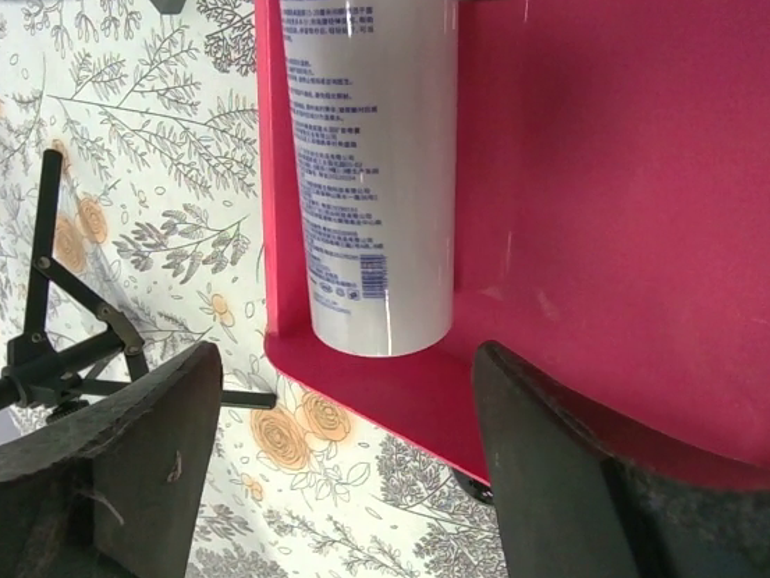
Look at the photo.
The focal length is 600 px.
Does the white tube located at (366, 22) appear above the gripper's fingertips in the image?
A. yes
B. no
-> A. yes
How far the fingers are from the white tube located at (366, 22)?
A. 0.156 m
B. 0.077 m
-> B. 0.077 m
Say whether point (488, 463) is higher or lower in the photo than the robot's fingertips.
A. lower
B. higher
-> A. lower
